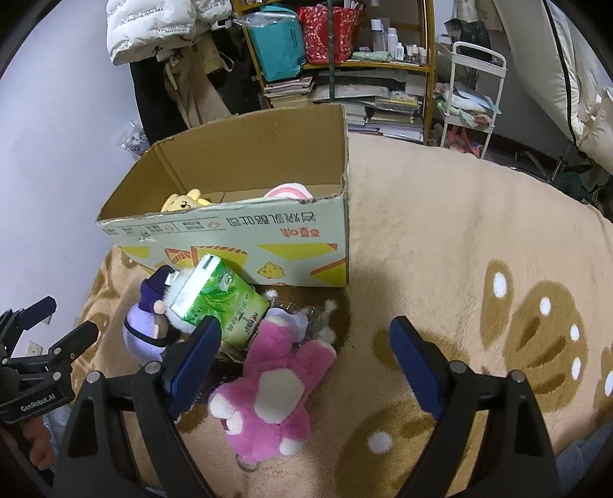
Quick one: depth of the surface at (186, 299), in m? 0.155 m
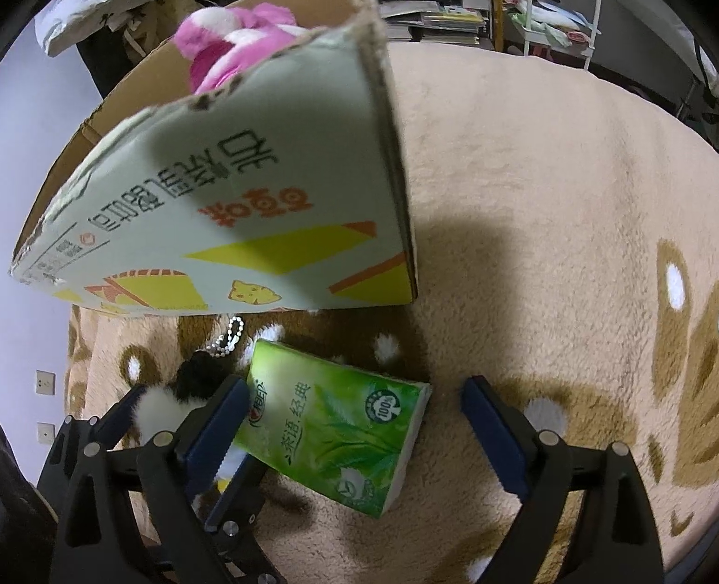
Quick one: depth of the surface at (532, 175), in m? 0.133 m
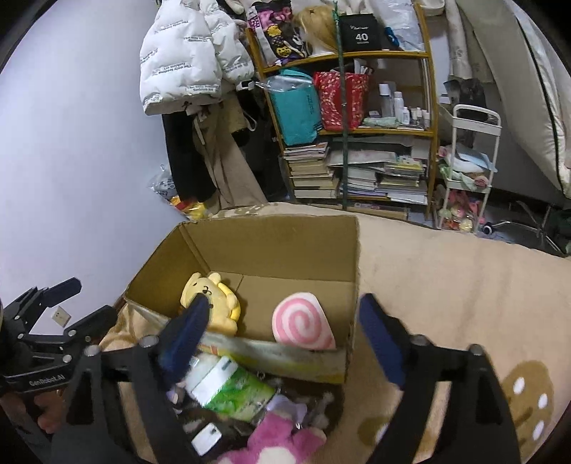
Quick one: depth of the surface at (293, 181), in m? 1.063 m
